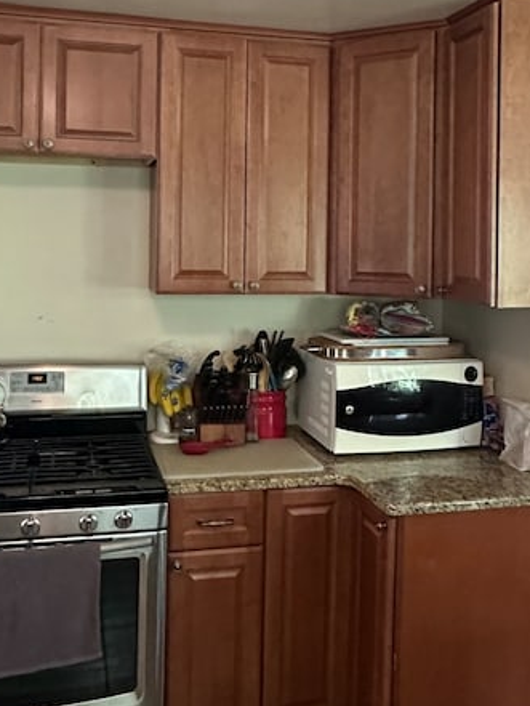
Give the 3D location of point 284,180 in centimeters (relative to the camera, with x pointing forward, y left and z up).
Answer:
(264, -7, 61)

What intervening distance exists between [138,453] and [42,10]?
146 cm

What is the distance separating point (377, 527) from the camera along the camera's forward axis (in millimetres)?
2309

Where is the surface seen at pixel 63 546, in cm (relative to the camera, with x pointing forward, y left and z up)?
(217, 55, -51)

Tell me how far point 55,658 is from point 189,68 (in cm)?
182

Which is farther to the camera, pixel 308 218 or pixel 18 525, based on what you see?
pixel 308 218

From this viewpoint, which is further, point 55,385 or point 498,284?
point 55,385

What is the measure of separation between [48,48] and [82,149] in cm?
34

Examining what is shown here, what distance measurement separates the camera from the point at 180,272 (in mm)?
2599

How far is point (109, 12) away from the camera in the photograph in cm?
237

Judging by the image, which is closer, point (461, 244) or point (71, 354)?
point (461, 244)

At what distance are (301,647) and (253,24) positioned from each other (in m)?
2.01

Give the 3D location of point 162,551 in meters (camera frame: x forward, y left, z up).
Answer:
(2.29, 0.29, -0.56)

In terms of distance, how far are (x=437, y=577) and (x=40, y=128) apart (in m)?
1.81

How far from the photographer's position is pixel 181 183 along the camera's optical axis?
8.35 ft

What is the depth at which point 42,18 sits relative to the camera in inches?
92.3

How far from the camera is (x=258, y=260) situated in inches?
104

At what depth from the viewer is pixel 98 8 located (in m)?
2.35

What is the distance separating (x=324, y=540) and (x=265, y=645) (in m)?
0.36

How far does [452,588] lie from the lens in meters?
2.28

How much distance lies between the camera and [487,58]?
221 centimetres
